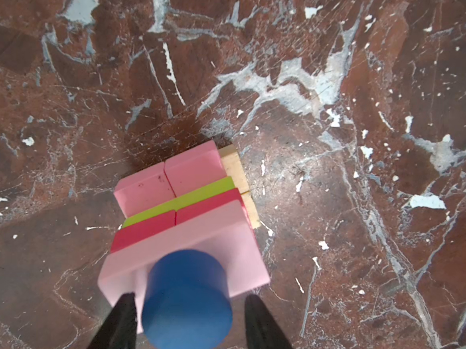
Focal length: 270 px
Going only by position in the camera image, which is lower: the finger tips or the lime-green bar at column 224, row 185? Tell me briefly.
In the camera image, the finger tips appear lower than the lime-green bar at column 224, row 185.
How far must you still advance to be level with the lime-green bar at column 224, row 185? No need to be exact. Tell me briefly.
About 49 millimetres.
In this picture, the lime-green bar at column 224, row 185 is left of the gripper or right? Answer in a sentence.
It's right for the lime-green bar at column 224, row 185.
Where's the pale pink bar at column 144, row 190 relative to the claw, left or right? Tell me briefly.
Left.
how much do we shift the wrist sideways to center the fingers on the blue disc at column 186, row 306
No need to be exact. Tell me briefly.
Something like 2 millimetres to the left.
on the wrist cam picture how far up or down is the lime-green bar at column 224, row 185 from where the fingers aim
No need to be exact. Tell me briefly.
Roughly 19 millimetres up.
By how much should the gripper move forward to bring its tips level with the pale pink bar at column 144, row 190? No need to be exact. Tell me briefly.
56 millimetres more.
